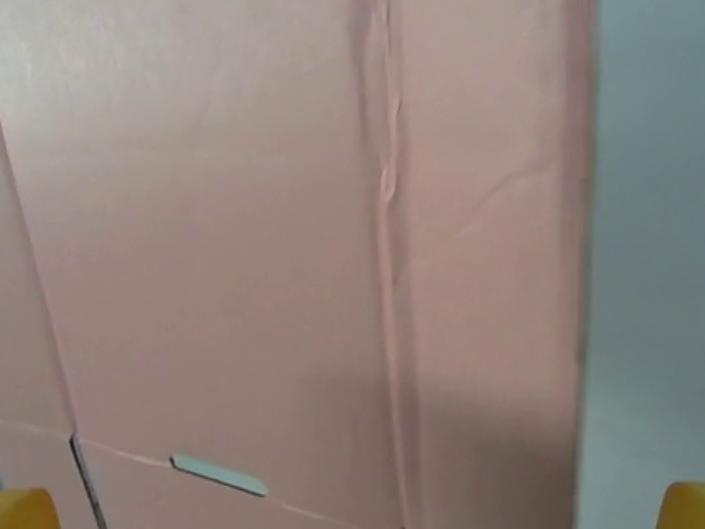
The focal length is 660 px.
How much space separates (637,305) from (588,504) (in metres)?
0.11

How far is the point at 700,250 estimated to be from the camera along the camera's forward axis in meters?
0.35

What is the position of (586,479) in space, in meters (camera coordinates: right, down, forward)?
(0.115, 0.106, 0.320)

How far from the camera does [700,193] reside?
1.209ft

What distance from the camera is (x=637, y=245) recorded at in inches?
15.05

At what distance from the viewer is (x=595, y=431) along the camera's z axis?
0.33 m

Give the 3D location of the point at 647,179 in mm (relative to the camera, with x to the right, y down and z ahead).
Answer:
(184, -53, 408)

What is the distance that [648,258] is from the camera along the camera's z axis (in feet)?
1.21

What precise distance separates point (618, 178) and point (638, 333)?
0.420 feet

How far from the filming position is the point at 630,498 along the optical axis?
296 mm

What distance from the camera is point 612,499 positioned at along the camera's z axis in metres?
0.30

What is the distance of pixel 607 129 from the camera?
0.47 metres

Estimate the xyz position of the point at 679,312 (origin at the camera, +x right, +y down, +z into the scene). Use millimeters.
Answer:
(168, 25, 334)

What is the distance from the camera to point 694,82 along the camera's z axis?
426mm
